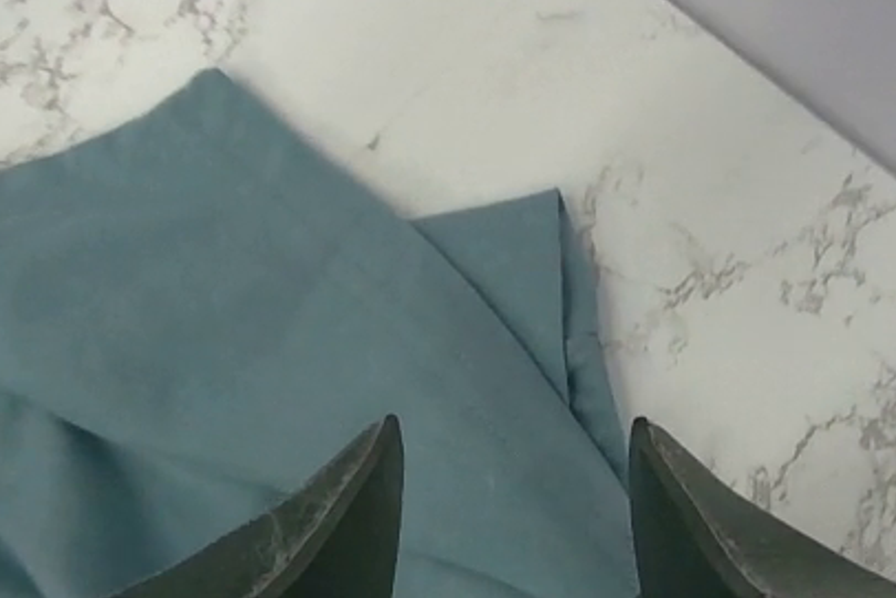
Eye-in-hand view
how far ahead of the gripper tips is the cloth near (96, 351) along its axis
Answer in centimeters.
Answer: 6.8 cm in the pointing direction.
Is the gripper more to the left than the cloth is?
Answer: nope
